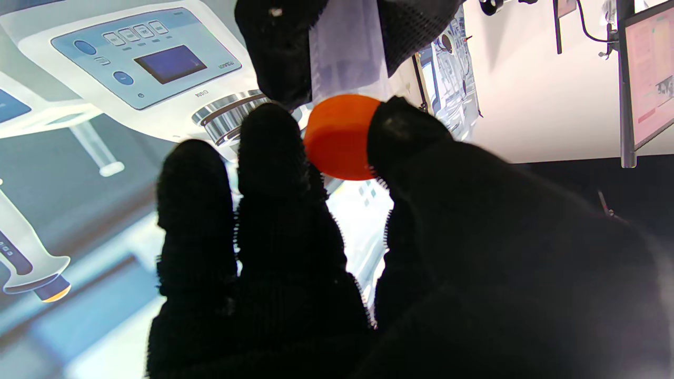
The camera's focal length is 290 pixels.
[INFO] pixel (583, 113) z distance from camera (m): 3.0
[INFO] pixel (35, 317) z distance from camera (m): 0.4
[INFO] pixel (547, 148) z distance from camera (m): 3.4
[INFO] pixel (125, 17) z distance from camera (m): 0.6
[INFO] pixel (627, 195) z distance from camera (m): 2.9
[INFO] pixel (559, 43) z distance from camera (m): 2.8
